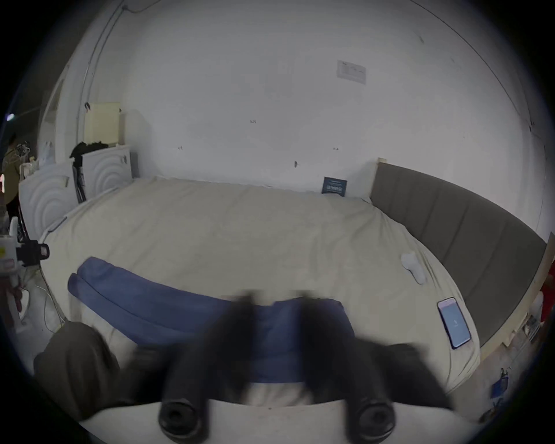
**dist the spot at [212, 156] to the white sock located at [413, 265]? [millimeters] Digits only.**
1377

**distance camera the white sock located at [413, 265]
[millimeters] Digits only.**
390

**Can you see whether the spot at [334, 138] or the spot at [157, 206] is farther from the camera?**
spot at [334, 138]

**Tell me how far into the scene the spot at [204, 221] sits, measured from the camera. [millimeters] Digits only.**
570

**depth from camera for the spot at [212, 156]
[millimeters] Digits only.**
1163

